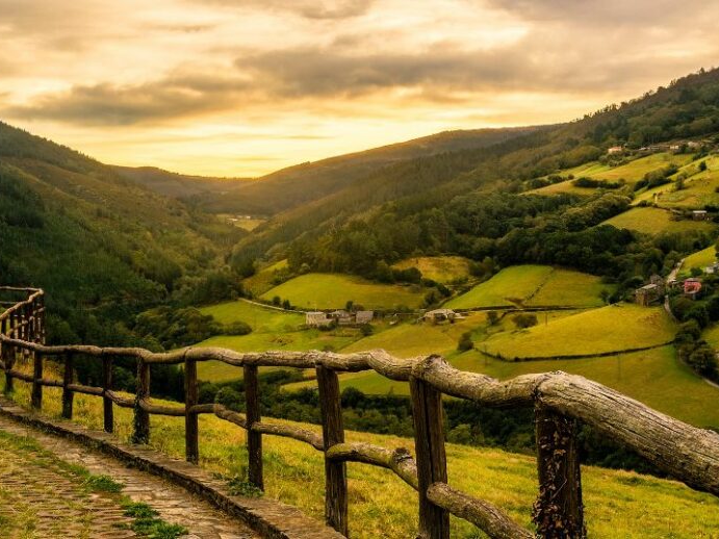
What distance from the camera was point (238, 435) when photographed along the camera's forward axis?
52.7 ft

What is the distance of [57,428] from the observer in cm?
1360

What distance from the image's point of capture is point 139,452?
438 inches

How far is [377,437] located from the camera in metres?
24.6

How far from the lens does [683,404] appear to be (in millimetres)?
72774

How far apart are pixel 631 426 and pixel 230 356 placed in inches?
258

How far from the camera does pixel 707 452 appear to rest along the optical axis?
3.18 m

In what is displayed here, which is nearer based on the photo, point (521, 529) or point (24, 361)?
point (521, 529)

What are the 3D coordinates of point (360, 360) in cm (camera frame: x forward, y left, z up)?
(700, -1, -91)

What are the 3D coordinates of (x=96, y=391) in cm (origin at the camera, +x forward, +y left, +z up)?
(1299, 484, -225)

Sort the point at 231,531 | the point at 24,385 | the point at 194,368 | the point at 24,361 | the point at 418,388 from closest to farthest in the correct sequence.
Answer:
1. the point at 418,388
2. the point at 231,531
3. the point at 194,368
4. the point at 24,385
5. the point at 24,361

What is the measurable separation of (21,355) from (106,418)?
475 inches

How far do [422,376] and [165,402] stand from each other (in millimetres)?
17834

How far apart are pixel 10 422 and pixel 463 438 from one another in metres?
44.9

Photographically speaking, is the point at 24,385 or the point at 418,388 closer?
the point at 418,388

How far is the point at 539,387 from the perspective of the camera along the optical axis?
4.18 m

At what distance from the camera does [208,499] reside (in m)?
8.96

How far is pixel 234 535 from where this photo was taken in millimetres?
7598

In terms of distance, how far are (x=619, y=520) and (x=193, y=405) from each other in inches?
434

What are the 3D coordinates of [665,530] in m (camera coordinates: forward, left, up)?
(16.54, -7.21, -6.14)

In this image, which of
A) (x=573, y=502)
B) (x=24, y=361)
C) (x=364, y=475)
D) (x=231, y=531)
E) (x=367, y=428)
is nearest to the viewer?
(x=573, y=502)

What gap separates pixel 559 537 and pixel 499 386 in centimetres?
104

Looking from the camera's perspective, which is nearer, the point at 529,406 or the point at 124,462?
the point at 529,406
